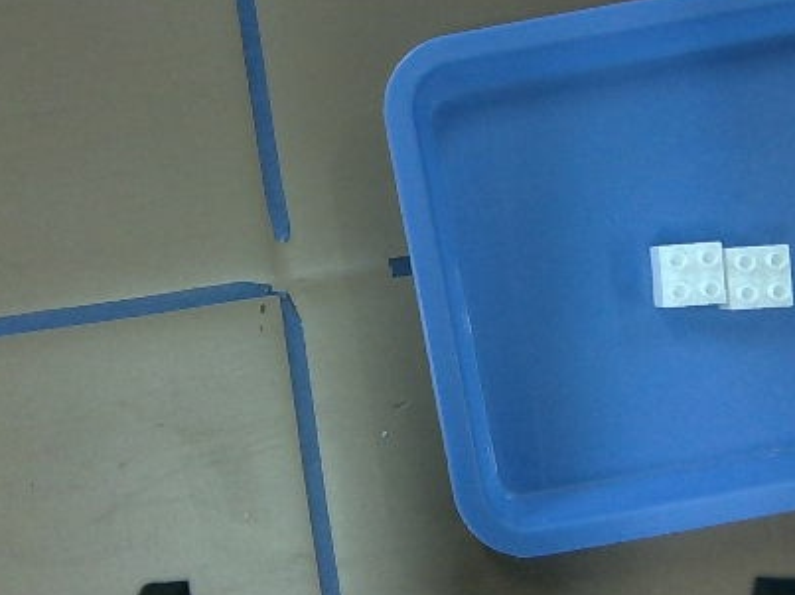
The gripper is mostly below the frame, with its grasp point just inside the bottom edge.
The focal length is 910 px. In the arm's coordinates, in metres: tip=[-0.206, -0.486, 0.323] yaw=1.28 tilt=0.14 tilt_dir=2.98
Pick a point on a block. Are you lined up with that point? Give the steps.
Block: pixel (687, 272)
Going straight down, the gripper lands at: (442, 393)
Offset right in the image ~ 0.127 m
Offset up in the image ~ 0.059 m
Image right, in the arm's axes = (cos(yaw), sin(yaw)) = (cos(1.28), sin(1.28)) = (0.287, 0.958)
Image up, in the arm's axes = (-sin(yaw), cos(yaw)) = (-0.958, 0.287)
Move = offset right * image right + offset up * image up = 0.127 * (0.287, 0.958) + 0.059 * (-0.958, 0.287) = (-0.020, 0.139) m
Target = tip + move = (-0.206, -0.486) + (-0.020, 0.139) = (-0.226, -0.347) m
Distance to move = sqrt((-0.020)**2 + 0.139**2) = 0.140 m
Lined up (within 0.02 m)? 0.140 >= 0.02, so no
